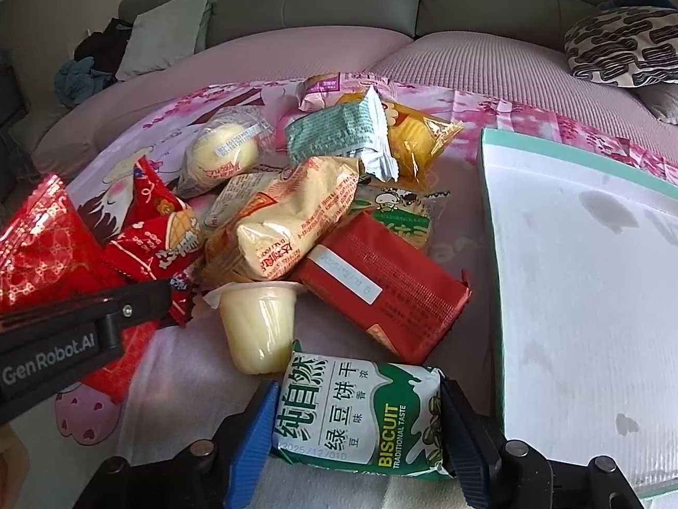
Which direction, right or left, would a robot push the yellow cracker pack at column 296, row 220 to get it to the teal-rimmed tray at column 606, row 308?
Right.
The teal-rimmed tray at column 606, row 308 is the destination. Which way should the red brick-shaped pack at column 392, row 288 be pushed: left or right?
Right.
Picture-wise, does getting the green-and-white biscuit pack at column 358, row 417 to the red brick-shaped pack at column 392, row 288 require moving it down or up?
Up.
